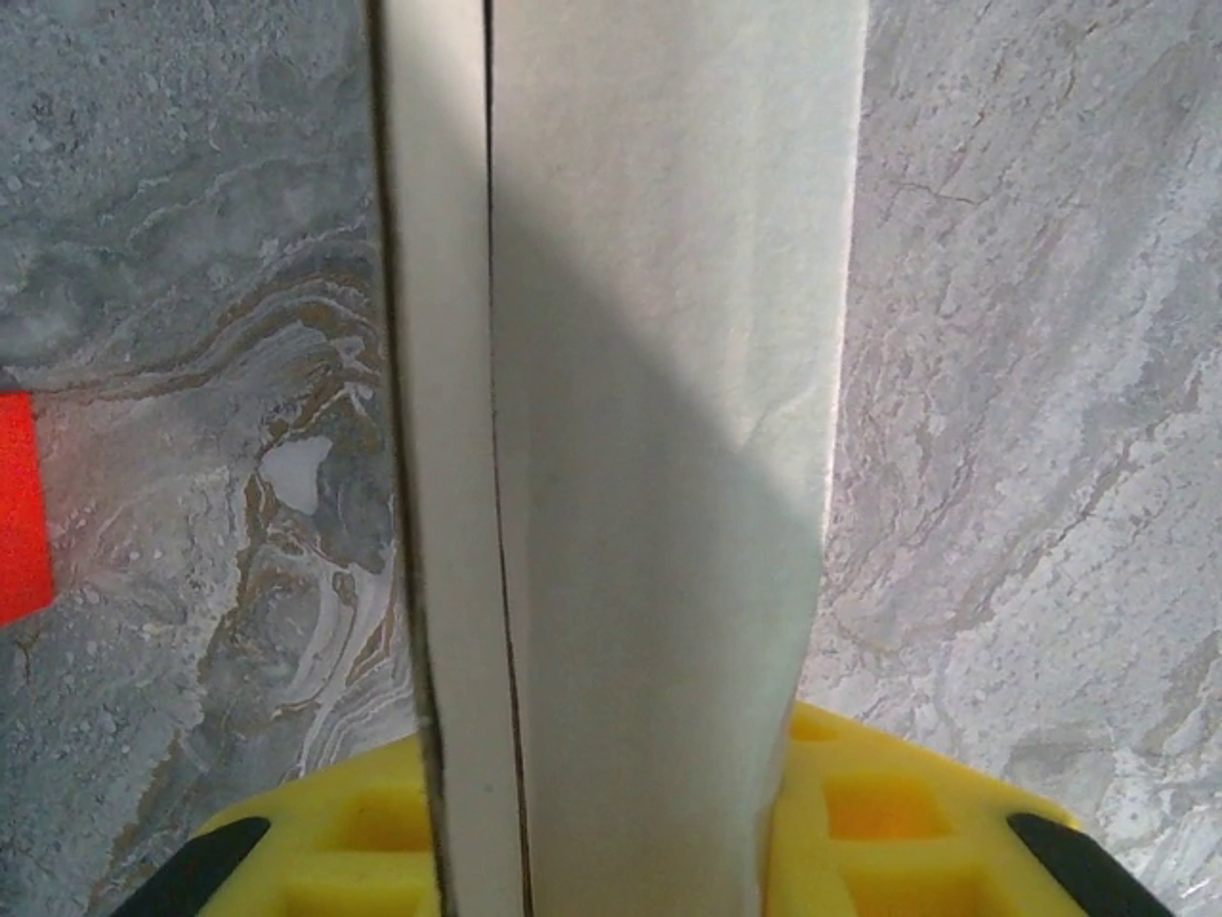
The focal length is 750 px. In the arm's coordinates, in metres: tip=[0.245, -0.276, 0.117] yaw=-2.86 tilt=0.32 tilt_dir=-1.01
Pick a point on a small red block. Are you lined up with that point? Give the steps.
Small red block: at (27, 591)
Spot straight below the gripper: (630, 741)
Offset right in the image ≈ -0.171 m
Offset up in the image ≈ -0.015 m (as if seen from straight overhead; perspective puts the point's pixel above the landing spot)
Image right, in the arm's axes = (cos(yaw), sin(yaw)) = (cos(-2.86), sin(-2.86)) = (-0.961, -0.278)
Image up, in the arm's axes = (-sin(yaw), cos(yaw)) = (0.278, -0.961)
Move = offset right × image right + offset up × image up = -0.171 × (-0.961, -0.278) + (-0.015) × (0.278, -0.961) = (0.160, 0.062) m
Goal = tip + move = (0.245, -0.276) + (0.160, 0.062) = (0.405, -0.214) m
Length of the move = √(0.160² + 0.062²) = 0.172 m
Lined up (within 0.02 m)? 0.172 ≥ 0.02, so no
